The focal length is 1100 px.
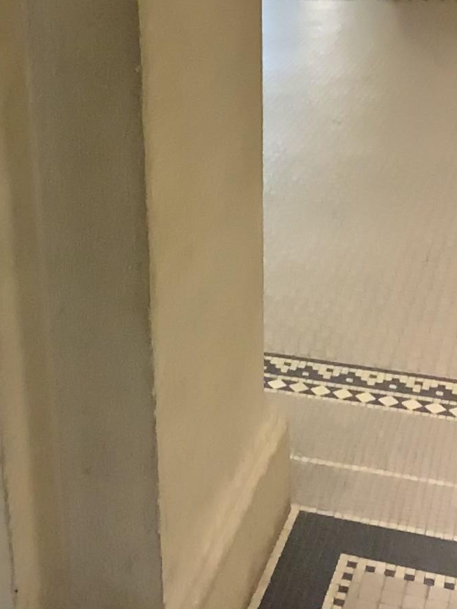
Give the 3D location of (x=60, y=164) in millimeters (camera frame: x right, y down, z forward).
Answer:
(-248, -207, 1612)

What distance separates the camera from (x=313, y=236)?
4061 mm

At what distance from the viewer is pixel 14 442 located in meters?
1.71

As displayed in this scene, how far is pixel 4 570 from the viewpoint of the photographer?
69.4 inches

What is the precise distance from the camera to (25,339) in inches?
66.5

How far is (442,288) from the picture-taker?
12.1 feet

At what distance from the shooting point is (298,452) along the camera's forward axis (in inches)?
111

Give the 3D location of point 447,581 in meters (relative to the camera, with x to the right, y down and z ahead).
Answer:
(0.45, 0.56, 2.39)

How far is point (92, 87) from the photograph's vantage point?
1571mm

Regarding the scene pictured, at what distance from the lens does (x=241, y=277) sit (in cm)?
218

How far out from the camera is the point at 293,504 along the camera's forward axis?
2628mm
